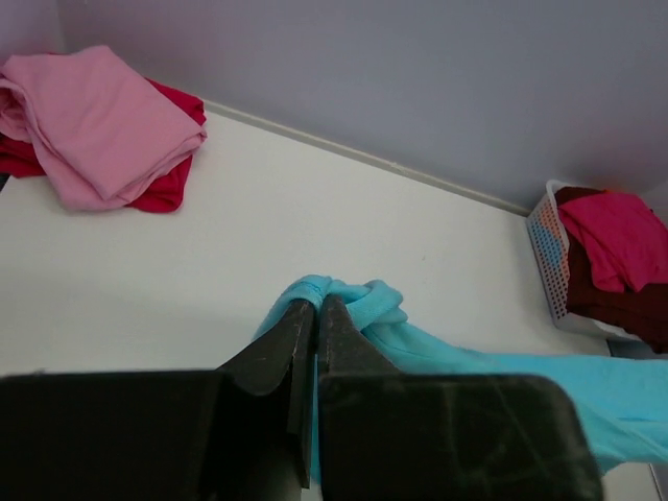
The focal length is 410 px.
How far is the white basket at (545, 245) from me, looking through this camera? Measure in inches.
Depth: 34 inches.
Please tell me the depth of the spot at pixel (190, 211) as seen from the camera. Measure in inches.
24 inches.
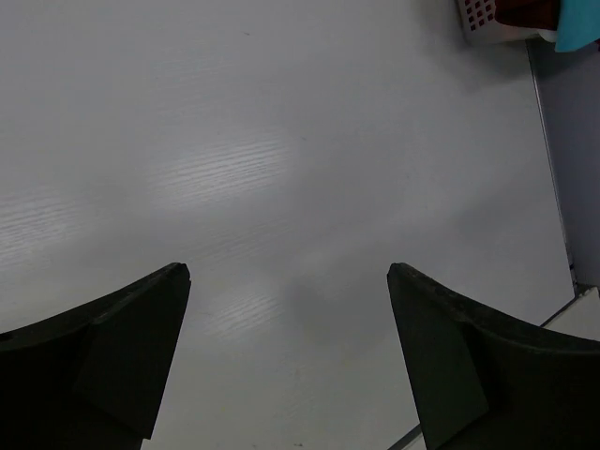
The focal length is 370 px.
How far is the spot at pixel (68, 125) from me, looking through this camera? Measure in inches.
Depth: 10 inches.
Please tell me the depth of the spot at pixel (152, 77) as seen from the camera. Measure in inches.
11 inches.
